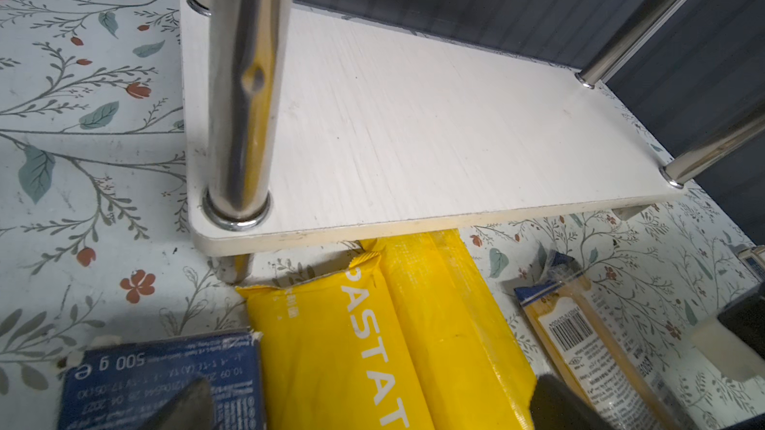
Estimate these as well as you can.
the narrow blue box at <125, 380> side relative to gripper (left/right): left
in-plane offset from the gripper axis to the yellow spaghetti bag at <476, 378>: right 6.2 cm, then down 8.3 cm
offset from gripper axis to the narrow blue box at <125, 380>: left 9.7 cm, then down 2.6 cm
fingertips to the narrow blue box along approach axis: 2.3 cm
